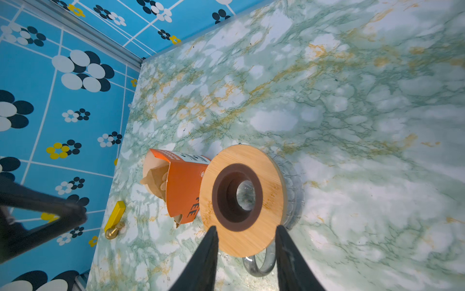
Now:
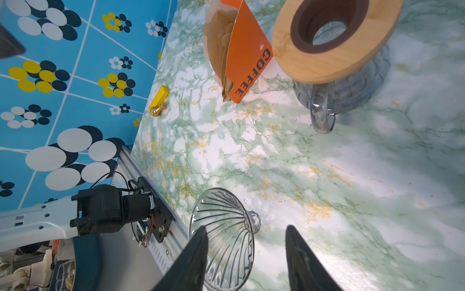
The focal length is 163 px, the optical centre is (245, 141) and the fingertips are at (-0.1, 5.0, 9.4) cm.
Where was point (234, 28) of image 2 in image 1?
[168, 180]
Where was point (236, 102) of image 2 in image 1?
[192, 220]
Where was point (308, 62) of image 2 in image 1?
[229, 239]
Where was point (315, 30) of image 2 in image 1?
[235, 188]
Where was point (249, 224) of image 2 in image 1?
out of view
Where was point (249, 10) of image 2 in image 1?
[180, 160]
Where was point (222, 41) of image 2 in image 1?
[161, 188]
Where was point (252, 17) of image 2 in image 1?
[184, 163]
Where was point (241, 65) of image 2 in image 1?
[184, 199]
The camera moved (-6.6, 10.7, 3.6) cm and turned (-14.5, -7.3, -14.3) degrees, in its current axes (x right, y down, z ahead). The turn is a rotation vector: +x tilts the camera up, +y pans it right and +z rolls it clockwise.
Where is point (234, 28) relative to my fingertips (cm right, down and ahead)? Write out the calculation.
In image 1: (168, 180)
Lens distortion: small, but non-square pixels can throw off triangulation
Estimated depth ~ 20.4 cm
Right of the camera ~ -1.4 cm
Down from the camera ~ -13.3 cm
From the fingertips = (right, down, depth) - fingertips = (-1.4, -13.3, 20.4) - (-0.1, 5.0, 9.4) = (-1.3, -18.3, 11.0) cm
If I closed now, would that point be between the fingertips? no
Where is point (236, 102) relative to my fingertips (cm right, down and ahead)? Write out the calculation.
In image 1: (192, 220)
Lens distortion: small, but non-square pixels can throw off triangulation
Estimated depth ~ 31.7 cm
Right of the camera ~ -1.7 cm
Down from the camera ~ -7.0 cm
From the fingertips = (right, down, depth) - fingertips = (-1.7, -7.0, 31.7) - (-0.1, 5.0, 9.4) = (-1.6, -12.0, 22.3) cm
If I closed now, would that point be between the fingertips? no
